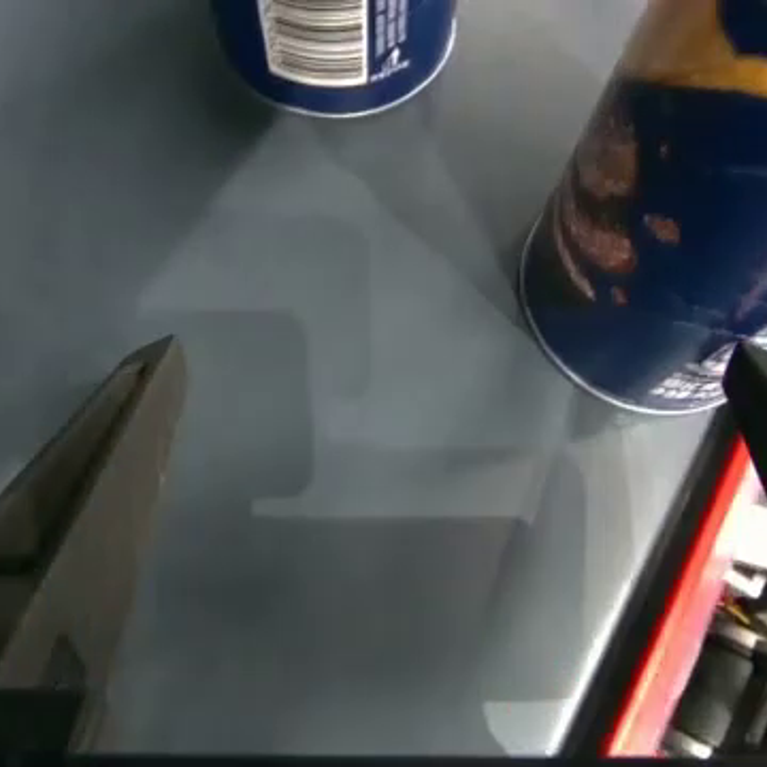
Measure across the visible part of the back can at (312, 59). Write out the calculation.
True span ≈ 5.3 cm
Edges: (231, 59), (446, 59)
Span in pixels = 446 - 231 = 215 px
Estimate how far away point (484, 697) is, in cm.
14.6
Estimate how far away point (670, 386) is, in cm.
15.3
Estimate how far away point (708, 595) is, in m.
0.157
